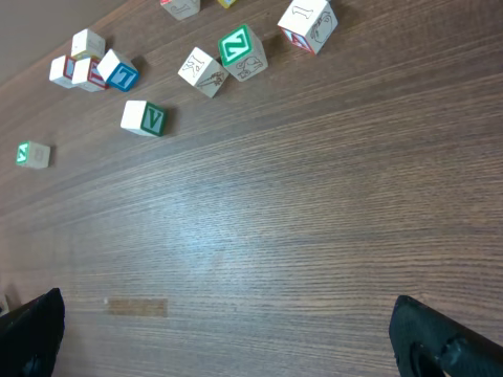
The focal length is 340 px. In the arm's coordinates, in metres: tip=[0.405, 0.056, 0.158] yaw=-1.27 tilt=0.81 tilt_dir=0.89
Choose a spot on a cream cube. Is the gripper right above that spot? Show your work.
Cream cube: at (203, 72)
Going straight down, the gripper lands at: (349, 283)
Gap right in the picture ≈ -0.107 m
Gap up in the picture ≈ 0.180 m
Picture right, in the arm's axes = (cos(yaw), sin(yaw)) = (cos(-1.27), sin(-1.27)) = (0.296, -0.955)
Picture up, in the arm's axes = (-sin(yaw), cos(yaw)) = (0.955, 0.296)
Move = gap right × picture right + gap up × picture up = -0.107 × (0.296, -0.955) + 0.180 × (0.955, 0.296) = (0.140, 0.155) m
Goal = tip + move = (0.405, 0.056) + (0.140, 0.155) = (0.545, 0.211) m
Length of the move = √(0.140² + 0.155²) = 0.209 m
Lined up (within 0.02 m)? 0.209 ≥ 0.02, so no
